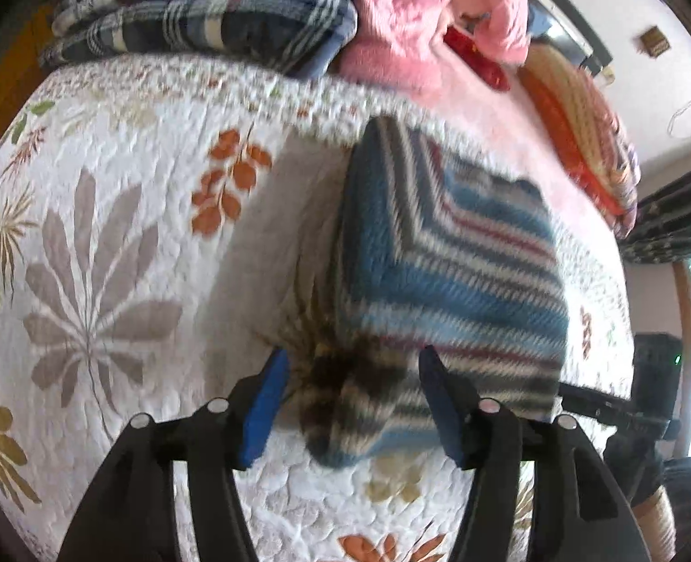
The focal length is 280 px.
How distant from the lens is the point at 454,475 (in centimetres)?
20.4

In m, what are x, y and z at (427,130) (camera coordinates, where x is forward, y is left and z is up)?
(0.311, -0.102, 0.192)

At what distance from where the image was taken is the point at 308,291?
0.663ft

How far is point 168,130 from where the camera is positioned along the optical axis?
179mm

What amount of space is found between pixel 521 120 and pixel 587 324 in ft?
1.674

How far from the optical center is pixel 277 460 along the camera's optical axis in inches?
6.25

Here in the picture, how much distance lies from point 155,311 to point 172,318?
0.51 inches

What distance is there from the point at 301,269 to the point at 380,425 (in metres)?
0.120

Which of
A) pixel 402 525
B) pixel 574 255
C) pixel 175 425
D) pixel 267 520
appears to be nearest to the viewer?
pixel 175 425

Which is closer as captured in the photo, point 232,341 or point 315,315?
point 232,341

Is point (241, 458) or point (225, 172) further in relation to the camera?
point (225, 172)

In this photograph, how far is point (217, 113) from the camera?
200 millimetres

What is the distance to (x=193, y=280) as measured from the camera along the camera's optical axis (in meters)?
0.169

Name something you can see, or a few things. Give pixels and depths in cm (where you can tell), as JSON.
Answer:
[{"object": "quilted bedspread", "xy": [123, 212], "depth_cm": 15.6}, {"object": "striped knit garment", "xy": [443, 267]}, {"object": "orange striped cushion", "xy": [580, 135]}]

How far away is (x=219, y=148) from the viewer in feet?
0.638

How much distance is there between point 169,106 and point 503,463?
31.7cm

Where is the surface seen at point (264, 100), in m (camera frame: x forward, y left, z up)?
(0.222, 0.078, 0.173)

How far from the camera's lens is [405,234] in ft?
0.561
